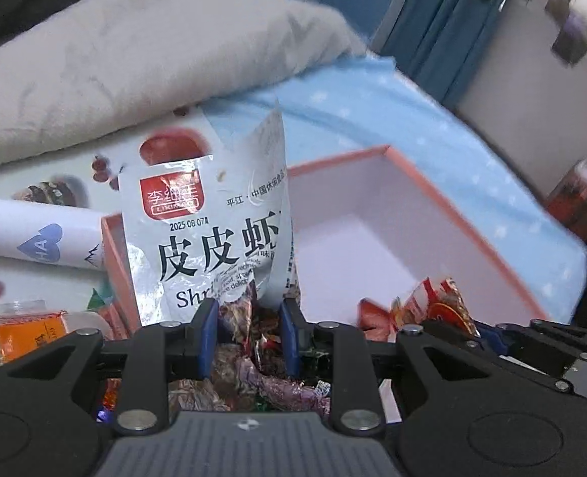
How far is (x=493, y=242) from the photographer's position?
56.8 centimetres

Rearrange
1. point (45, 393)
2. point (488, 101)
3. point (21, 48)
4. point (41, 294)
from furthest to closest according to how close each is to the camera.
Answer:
point (488, 101) > point (21, 48) > point (41, 294) > point (45, 393)

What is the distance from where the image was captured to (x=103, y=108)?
40.8cm

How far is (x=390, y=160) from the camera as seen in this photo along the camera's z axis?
0.431 metres

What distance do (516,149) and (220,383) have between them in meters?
2.420

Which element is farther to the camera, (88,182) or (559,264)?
(559,264)

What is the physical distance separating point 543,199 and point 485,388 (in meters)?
2.356

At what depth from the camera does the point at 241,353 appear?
13.3 centimetres

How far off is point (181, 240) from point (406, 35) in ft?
8.198

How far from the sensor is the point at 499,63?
73.27 inches

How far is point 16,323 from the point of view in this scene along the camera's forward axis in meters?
0.252

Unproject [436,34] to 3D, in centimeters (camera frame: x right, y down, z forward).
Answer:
(91.6, -122.4, 197.2)

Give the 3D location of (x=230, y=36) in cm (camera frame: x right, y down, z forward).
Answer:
(-9.2, -31.4, 52.6)

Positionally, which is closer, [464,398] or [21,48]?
[464,398]

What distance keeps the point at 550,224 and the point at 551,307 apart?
0.256m

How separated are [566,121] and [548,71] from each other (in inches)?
11.65

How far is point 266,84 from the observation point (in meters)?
0.629

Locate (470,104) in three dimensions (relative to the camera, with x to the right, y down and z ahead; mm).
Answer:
(1156, -828, 2130)

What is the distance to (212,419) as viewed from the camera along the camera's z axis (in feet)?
0.203

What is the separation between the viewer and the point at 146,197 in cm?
16.4

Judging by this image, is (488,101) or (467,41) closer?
(467,41)

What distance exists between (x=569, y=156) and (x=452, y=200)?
5.884 feet

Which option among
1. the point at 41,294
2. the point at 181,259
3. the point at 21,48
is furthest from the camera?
the point at 21,48
